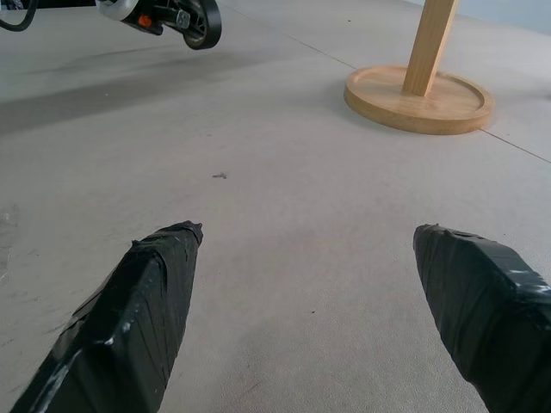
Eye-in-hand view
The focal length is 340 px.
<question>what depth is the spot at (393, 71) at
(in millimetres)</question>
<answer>Somewhere near 343 millimetres.</answer>
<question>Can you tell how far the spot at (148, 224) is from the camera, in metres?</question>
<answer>About 0.182 metres from the camera.</answer>
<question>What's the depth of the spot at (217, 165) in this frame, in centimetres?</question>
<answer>The spot at (217, 165) sits about 22.4 centimetres away.</answer>
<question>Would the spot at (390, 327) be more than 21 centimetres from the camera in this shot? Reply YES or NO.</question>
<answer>NO.</answer>
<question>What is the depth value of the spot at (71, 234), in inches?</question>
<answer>I'd estimate 6.9 inches.</answer>
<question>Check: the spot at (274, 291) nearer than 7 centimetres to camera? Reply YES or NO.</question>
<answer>NO.</answer>
